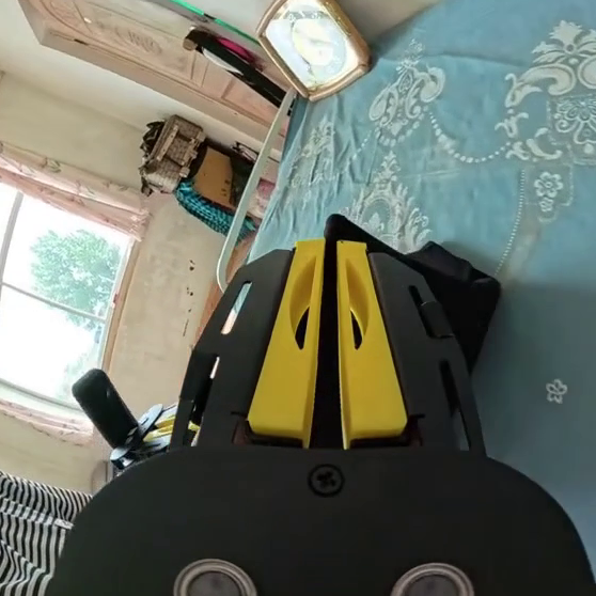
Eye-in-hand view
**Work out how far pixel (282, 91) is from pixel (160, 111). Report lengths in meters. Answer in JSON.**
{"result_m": 1.3}

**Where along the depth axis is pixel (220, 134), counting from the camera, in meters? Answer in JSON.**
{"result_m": 1.9}

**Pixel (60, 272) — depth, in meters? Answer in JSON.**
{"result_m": 2.4}

